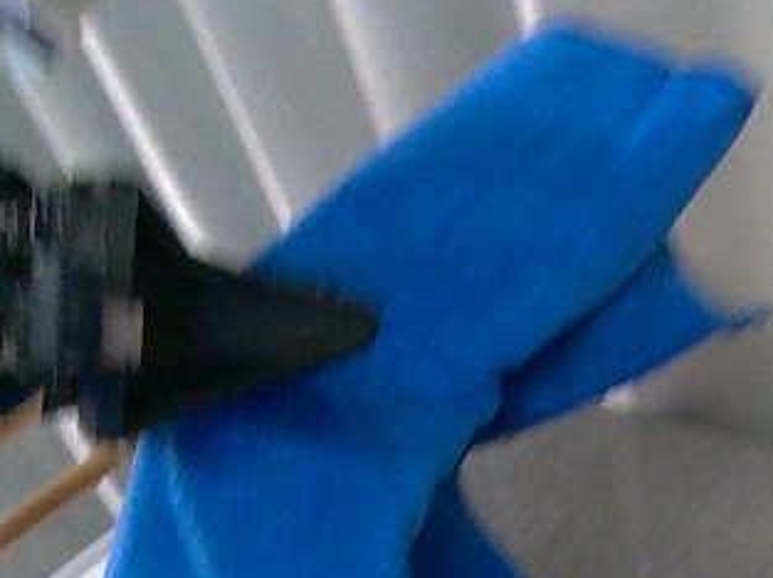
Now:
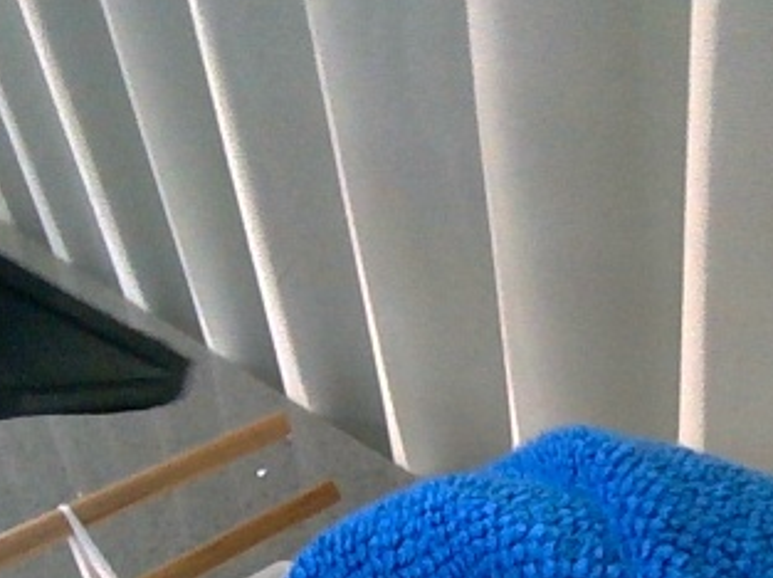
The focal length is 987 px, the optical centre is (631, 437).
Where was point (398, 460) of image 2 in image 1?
hidden
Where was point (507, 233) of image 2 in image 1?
[384, 79]
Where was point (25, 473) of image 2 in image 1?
out of view
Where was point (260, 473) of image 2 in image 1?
hidden
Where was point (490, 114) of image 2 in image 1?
out of view
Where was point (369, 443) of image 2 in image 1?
hidden
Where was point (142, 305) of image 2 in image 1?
hidden
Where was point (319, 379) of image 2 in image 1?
hidden
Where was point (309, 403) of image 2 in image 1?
hidden
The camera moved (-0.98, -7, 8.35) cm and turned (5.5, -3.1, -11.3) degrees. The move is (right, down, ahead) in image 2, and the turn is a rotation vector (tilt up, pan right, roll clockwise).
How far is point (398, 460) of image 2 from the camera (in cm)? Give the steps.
Same point in image 1: hidden, so can't triangulate
Depth ≈ 77.1 cm
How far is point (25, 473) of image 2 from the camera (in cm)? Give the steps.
Same point in image 1: out of view, so can't triangulate
Depth ≈ 75.1 cm
